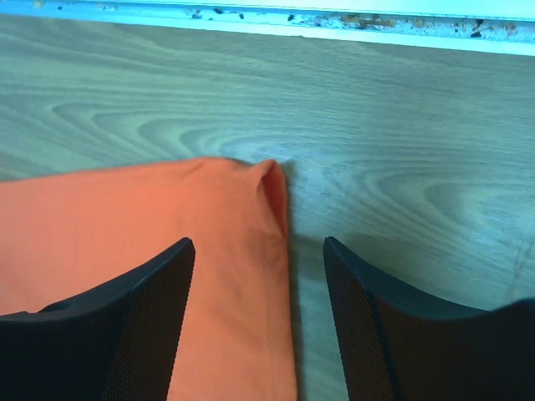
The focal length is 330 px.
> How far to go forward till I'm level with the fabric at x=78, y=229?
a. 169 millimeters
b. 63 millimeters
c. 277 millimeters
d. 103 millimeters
b
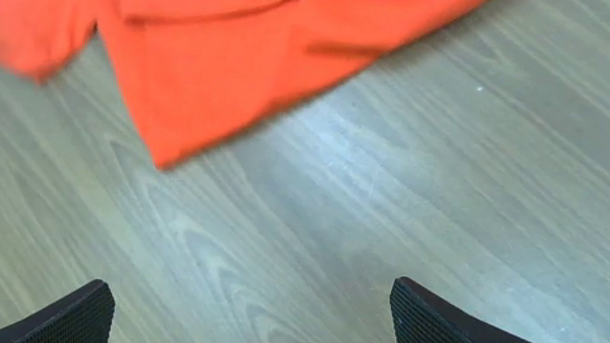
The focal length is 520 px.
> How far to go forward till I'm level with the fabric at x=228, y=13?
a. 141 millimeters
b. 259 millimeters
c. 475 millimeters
b
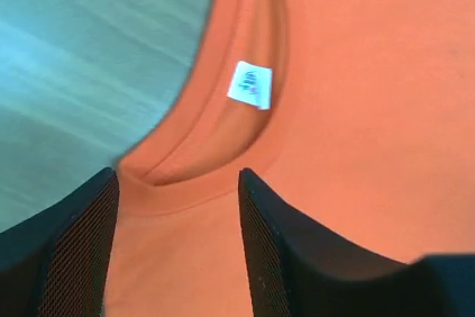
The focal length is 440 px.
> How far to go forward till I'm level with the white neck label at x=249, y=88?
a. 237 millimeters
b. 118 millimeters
b
